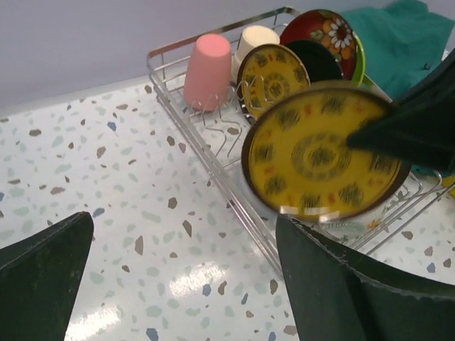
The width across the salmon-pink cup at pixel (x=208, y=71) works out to 6.9 cm.
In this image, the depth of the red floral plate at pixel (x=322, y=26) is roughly 51.4 cm.
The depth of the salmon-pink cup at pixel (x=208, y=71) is 47.5 cm.
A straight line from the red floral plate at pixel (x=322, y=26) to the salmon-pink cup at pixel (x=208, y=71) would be 21.0 cm long.
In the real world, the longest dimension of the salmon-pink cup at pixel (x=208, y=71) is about 12.0 cm.
